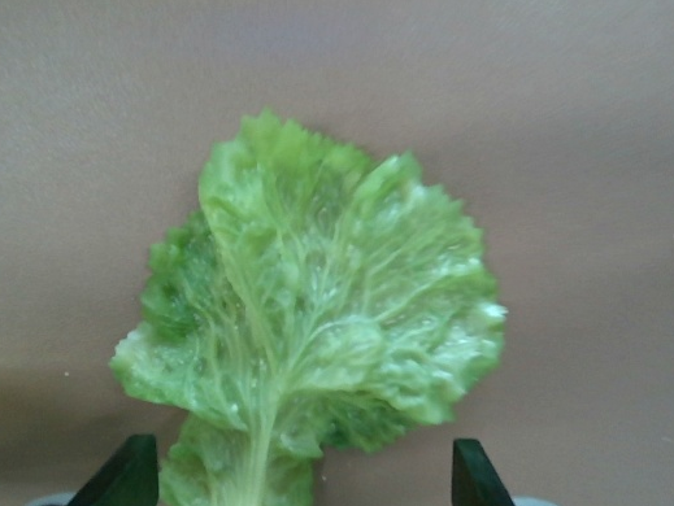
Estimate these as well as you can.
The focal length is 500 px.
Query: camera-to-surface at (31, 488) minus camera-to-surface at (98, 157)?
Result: 0.026 meters
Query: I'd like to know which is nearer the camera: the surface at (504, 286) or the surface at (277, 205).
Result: the surface at (277, 205)
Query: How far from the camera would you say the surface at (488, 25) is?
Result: 0.154 meters
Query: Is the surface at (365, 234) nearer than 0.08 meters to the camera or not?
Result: no
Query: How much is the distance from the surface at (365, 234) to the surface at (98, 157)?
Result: 0.089 meters
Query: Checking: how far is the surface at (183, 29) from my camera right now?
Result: 0.154 meters
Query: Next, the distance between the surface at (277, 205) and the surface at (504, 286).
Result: 0.083 meters
